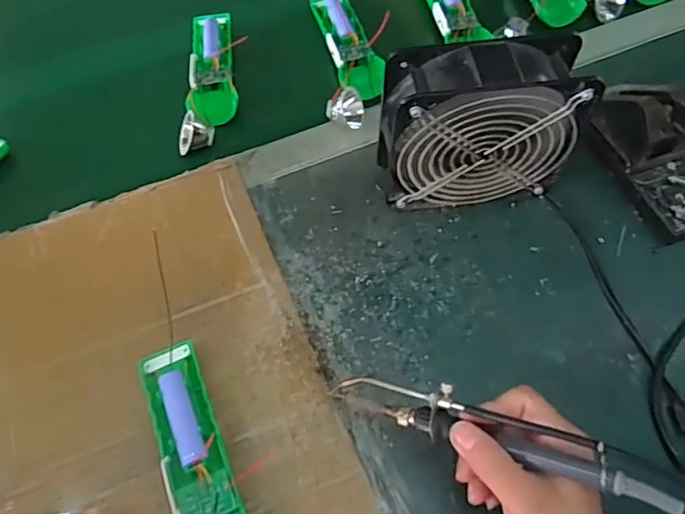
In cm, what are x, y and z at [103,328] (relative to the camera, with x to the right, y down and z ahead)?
(-19.5, 5.6, 46.5)

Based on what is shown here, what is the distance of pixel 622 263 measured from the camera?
0.492 metres

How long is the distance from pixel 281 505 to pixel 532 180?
1.035ft

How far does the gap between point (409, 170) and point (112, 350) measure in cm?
27.6

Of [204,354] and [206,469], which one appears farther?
[204,354]

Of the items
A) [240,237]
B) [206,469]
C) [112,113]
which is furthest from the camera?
[112,113]

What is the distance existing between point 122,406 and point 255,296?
129 mm

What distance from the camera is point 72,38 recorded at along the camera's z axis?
2.866 ft

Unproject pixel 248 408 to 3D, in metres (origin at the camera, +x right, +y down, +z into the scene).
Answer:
(-0.070, 0.108, 0.433)

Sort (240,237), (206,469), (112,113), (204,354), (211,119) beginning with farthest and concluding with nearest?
(112,113)
(211,119)
(240,237)
(204,354)
(206,469)

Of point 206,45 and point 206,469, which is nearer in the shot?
point 206,469

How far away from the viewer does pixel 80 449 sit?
0.426 meters

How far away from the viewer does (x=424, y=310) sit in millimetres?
481

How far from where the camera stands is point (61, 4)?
0.839 meters

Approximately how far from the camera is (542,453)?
36.1 cm

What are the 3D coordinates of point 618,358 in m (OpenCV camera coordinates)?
(0.201, 0.072, 0.461)

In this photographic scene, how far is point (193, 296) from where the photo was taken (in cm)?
47.5

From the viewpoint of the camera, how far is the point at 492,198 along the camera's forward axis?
521 millimetres

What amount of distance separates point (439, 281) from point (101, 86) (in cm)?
71.2

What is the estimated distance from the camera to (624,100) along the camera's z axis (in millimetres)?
491

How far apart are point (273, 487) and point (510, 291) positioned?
236mm

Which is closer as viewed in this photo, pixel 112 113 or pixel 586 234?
pixel 586 234

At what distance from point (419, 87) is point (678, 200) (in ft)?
0.823
